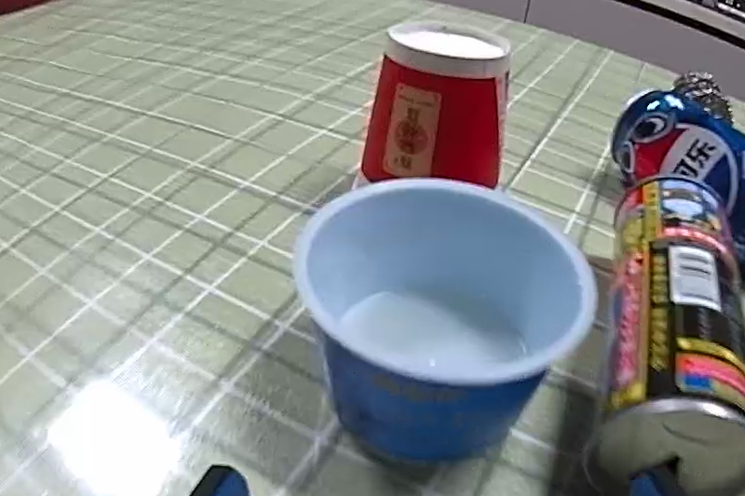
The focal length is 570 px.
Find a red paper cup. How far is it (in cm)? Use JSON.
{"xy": [441, 82], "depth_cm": 20.5}
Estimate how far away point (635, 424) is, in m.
0.142
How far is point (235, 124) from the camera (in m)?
0.304
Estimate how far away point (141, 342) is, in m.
0.184
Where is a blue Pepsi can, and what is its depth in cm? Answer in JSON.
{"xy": [664, 132], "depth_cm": 26.4}
